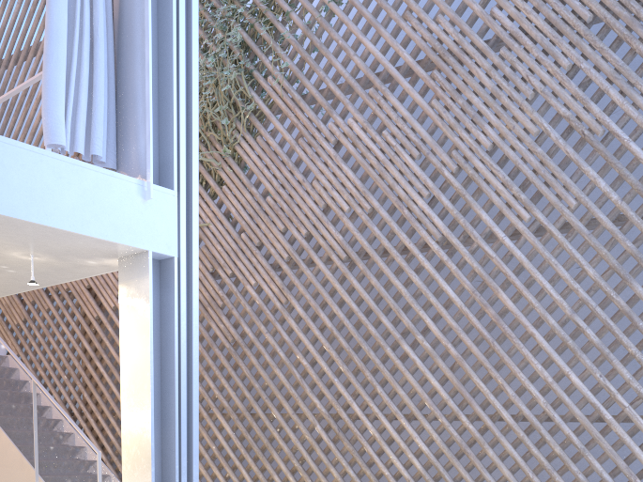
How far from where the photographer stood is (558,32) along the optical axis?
3.73 metres

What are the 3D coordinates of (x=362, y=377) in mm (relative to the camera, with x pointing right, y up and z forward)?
(284, -881, 5580)

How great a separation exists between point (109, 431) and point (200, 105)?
1.95 m

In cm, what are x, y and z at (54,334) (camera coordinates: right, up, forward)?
(-183, -60, 562)

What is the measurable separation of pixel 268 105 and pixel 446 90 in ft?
3.61

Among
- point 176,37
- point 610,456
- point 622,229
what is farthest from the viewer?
point 622,229

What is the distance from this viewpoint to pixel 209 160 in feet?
15.5

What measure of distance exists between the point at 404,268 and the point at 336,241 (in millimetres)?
449

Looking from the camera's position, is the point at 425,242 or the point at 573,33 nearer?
the point at 573,33

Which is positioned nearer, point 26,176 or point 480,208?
point 26,176

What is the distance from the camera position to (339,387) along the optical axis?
13.0 feet

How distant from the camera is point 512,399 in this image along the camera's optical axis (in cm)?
337

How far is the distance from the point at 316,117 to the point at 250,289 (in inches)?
34.3

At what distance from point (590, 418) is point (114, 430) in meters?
3.28

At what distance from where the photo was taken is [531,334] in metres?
3.40

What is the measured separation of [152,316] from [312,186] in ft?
7.32

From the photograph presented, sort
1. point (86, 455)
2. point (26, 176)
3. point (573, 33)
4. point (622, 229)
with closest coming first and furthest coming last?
point (26, 176) → point (622, 229) → point (573, 33) → point (86, 455)

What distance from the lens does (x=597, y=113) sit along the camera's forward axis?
11.4 feet

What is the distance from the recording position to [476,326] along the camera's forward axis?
357 cm

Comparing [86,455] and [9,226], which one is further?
[86,455]

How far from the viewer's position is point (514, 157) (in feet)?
12.0

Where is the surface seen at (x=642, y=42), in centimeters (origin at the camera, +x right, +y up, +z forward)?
(123, 69, 350)

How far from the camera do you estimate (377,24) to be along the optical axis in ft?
13.9
